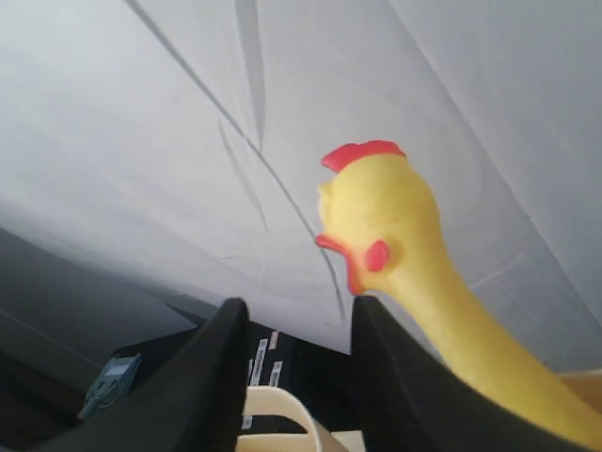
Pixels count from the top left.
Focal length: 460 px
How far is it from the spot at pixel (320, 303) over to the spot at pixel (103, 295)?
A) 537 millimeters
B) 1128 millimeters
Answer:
A
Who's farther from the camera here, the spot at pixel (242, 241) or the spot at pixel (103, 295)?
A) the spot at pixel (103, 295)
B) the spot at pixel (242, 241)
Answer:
A
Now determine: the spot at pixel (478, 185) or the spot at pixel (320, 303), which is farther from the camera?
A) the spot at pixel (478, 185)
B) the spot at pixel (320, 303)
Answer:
B
